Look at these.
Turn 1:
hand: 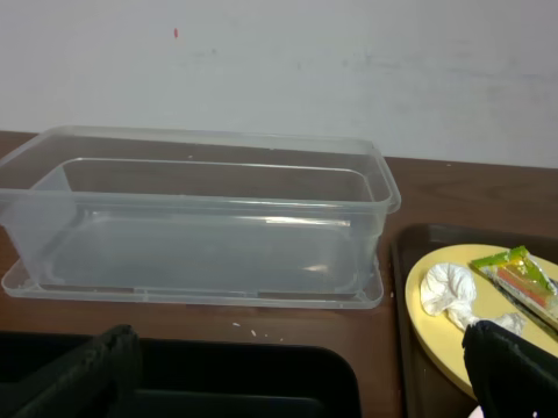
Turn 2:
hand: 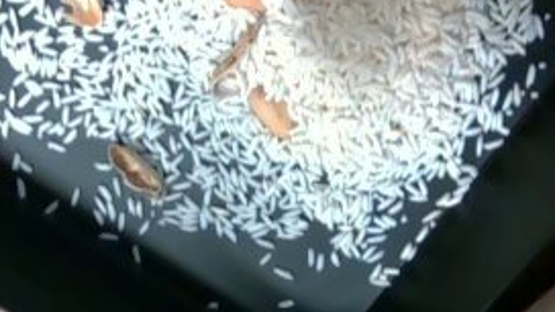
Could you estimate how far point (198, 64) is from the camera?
20 centimeters
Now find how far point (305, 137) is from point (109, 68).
6 centimeters
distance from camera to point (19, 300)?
19 centimeters
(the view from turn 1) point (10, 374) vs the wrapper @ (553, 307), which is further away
the wrapper @ (553, 307)
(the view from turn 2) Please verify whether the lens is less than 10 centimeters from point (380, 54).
no
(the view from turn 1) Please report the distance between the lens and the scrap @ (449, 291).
31 centimeters
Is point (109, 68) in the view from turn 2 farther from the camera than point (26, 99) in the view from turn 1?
no
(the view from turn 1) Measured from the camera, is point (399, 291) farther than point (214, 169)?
no
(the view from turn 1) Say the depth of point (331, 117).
58 centimeters
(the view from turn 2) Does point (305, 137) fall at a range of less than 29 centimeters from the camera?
yes
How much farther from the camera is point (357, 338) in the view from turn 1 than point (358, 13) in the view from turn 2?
11 centimeters
